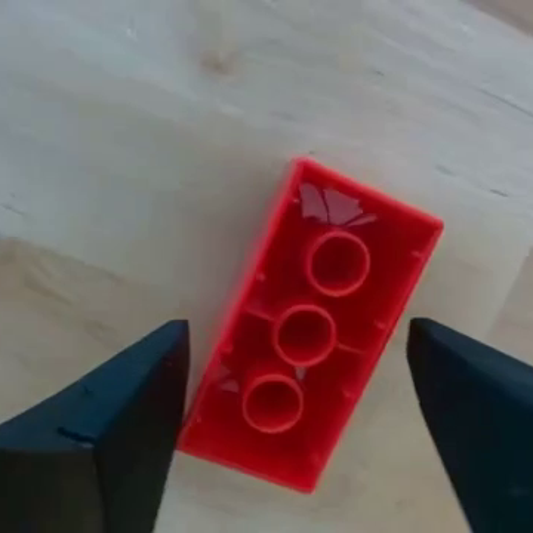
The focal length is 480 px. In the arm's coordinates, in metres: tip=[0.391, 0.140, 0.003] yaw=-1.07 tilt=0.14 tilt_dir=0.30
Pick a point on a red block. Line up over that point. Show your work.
Red block: pixel (348, 242)
Going straight down, the gripper lands at: (311, 345)
Offset right in the picture ≈ 0.006 m
Offset up in the picture ≈ 0.025 m
Picture right, in the arm's axes = (cos(yaw), sin(yaw)) = (cos(-1.07), sin(-1.07)) = (0.480, -0.877)
Picture up, in the arm's axes = (-sin(yaw), cos(yaw)) = (0.877, 0.480)
Move = offset right * picture right + offset up * picture up = 0.006 * (0.480, -0.877) + 0.025 * (0.877, 0.480) = (0.025, 0.007) m
New position = tip + move = (0.391, 0.140) + (0.025, 0.007) = (0.416, 0.147) m
Length of the move = sqrt(0.025^2 + 0.007^2) = 0.026 m
Lined up before moving (within 0.02 m)? 0.026 >= 0.02, so no
